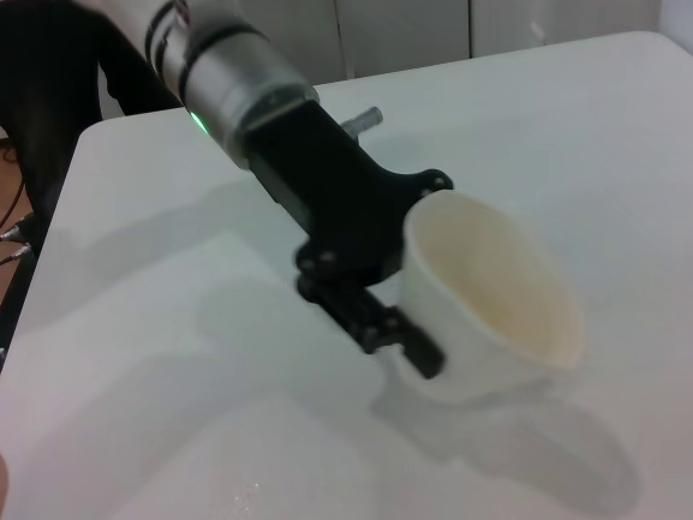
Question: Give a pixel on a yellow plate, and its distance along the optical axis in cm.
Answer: I can't answer that: there isn't a yellow plate in the photo.

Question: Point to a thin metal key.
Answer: This image doesn't seem to have a thin metal key in it.

Question: How much farther from the viewer is the surface at (x=655, y=288) than the surface at (x=520, y=240)? Give it in cm. Use a full sentence.
Answer: Relative to the camera, the surface at (x=655, y=288) is deeper than the surface at (x=520, y=240) by 14.2 cm.

Question: So how far away from us is the surface at (x=244, y=302) in this picture? Give it in cm. Use a full sentence.
Answer: From where the picture was taken, the surface at (x=244, y=302) is about 50.3 cm away.

